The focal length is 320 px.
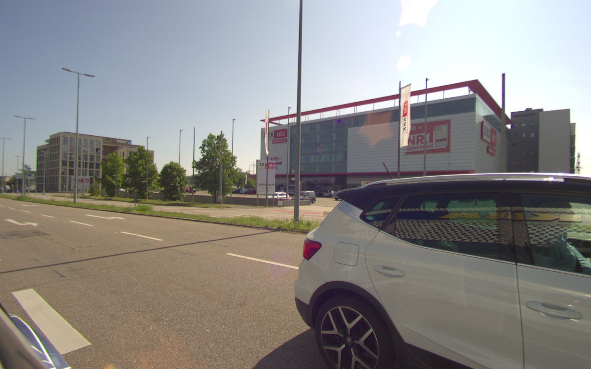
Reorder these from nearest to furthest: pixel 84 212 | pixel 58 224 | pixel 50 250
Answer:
1. pixel 50 250
2. pixel 58 224
3. pixel 84 212

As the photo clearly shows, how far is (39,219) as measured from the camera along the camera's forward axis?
16.0 metres

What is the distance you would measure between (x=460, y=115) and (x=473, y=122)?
3.55m

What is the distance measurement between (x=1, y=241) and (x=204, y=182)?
34.7 meters

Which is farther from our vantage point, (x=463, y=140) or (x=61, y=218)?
(x=463, y=140)

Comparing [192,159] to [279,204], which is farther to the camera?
[192,159]

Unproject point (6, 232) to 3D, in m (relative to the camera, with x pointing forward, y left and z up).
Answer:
(11.17, 10.34, -1.68)

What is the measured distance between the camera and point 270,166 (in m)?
40.7

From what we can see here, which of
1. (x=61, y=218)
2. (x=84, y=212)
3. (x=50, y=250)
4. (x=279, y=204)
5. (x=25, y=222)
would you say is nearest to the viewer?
(x=50, y=250)

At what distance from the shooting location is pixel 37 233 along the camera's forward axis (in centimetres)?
1092

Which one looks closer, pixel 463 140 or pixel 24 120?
pixel 24 120

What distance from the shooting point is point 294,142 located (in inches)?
455

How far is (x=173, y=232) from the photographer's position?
11.1 m

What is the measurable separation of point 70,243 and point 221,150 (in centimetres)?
3853

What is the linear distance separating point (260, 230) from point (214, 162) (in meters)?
35.1

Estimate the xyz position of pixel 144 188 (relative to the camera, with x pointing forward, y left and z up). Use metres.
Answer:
(62.26, 29.98, -0.74)

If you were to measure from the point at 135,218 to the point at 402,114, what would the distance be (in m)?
21.9

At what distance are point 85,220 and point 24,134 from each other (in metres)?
44.8

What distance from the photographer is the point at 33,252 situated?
24.4 feet

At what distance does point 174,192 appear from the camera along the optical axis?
2101 inches

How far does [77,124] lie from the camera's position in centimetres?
2913

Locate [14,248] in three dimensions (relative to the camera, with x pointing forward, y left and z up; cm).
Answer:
(799, 718, -160)

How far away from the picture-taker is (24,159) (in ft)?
155
